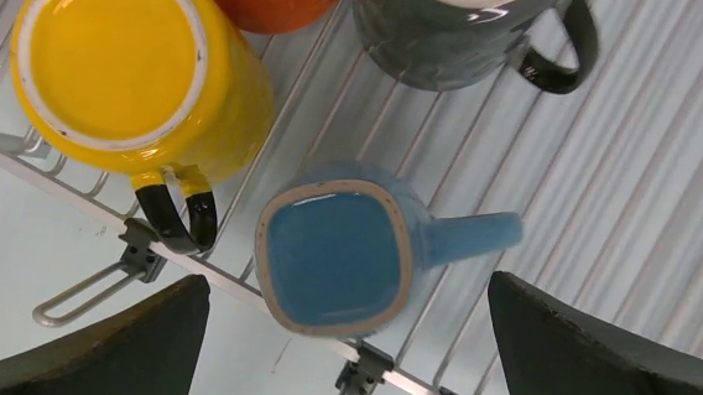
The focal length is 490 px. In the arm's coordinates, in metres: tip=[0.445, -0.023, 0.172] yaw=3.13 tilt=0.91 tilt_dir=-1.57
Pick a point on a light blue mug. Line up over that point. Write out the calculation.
Light blue mug: pixel (347, 239)
Where the gripper would land: (347, 283)
Gap right in the picture ≈ 0.000 m
Gap up in the picture ≈ 0.014 m
Picture right, in the arm's axes = (cos(yaw), sin(yaw)) = (cos(3.13), sin(3.13)) = (-1.000, 0.012)
Picture up, in the arm's axes = (-sin(yaw), cos(yaw)) = (-0.012, -1.000)
Move = gap right · picture right + gap up · picture up = 0.000 · (-1.000, 0.012) + 0.014 · (-0.012, -1.000) = (0.000, -0.014) m
Target = tip + move = (0.445, -0.023) + (0.000, -0.014) = (0.445, -0.037) m
Distance to move = √(0.000² + (-0.014)²) = 0.014 m
Lined up before the move (within 0.02 m)? 0.014 < 0.02, so yes
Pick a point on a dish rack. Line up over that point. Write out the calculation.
Dish rack: pixel (619, 171)
Where the gripper would land: (347, 283)
Gap right in the picture ≈ 0.162 m
Gap up in the picture ≈ 0.056 m
Picture right, in the arm's axes = (cos(yaw), sin(yaw)) = (cos(3.13), sin(3.13)) = (-1.000, 0.012)
Picture up, in the arm's axes = (-sin(yaw), cos(yaw)) = (-0.012, -1.000)
Move = gap right · picture right + gap up · picture up = 0.162 · (-1.000, 0.012) + 0.056 · (-0.012, -1.000) = (-0.163, -0.054) m
Target = tip + move = (0.445, -0.023) + (-0.163, -0.054) = (0.282, -0.077) m
Distance to move = √((-0.163)² + (-0.054)²) = 0.172 m
Lined up before the move (within 0.02 m)? 0.172 ≥ 0.02, so no
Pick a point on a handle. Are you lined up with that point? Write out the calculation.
Handle: pixel (556, 78)
Where the gripper would land: (347, 283)
Gap right in the picture ≈ 0.099 m
Gap up in the picture ≈ 0.092 m
Picture right, in the arm's axes = (cos(yaw), sin(yaw)) = (cos(3.13), sin(3.13)) = (-1.000, 0.012)
Picture up, in the arm's axes = (-sin(yaw), cos(yaw)) = (-0.012, -1.000)
Move = gap right · picture right + gap up · picture up = 0.099 · (-1.000, 0.012) + 0.092 · (-0.012, -1.000) = (-0.100, -0.091) m
Target = tip + move = (0.445, -0.023) + (-0.100, -0.091) = (0.345, -0.114) m
Distance to move = √((-0.100)² + (-0.091)²) = 0.135 m
Lined up (within 0.02 m)? 0.135 ≥ 0.02, so no
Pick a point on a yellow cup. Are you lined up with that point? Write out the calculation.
Yellow cup: pixel (139, 81)
Where the gripper would land: (347, 283)
Gap right in the picture ≈ -0.076 m
Gap up in the picture ≈ 0.072 m
Picture right, in the arm's axes = (cos(yaw), sin(yaw)) = (cos(3.13), sin(3.13)) = (-1.000, 0.012)
Picture up, in the arm's axes = (-sin(yaw), cos(yaw)) = (-0.012, -1.000)
Move = gap right · picture right + gap up · picture up = -0.076 · (-1.000, 0.012) + 0.072 · (-0.012, -1.000) = (0.075, -0.073) m
Target = tip + move = (0.445, -0.023) + (0.075, -0.073) = (0.520, -0.096) m
Distance to move = √(0.075² + (-0.073)²) = 0.105 m
Lined up (within 0.02 m)? 0.105 ≥ 0.02, so no
